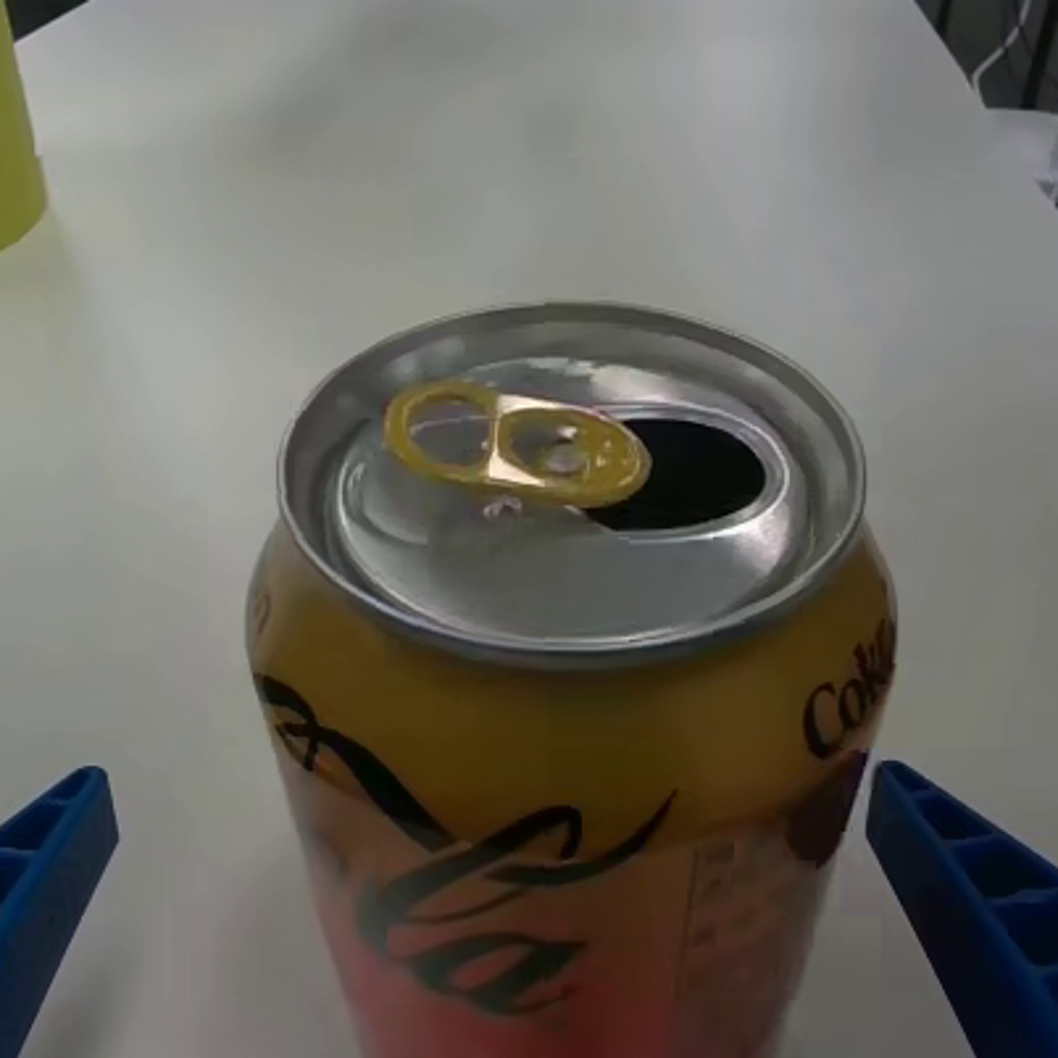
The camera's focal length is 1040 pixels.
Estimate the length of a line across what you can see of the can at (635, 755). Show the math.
Physical size ≈ 5.8 cm
Opposite edges: (302, 833), (886, 698)
Size in pixels = √((886 - 302)² + (833 - 698)²) = 599 px
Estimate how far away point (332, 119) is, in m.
0.546
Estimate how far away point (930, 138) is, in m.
0.486
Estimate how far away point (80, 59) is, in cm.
66.0
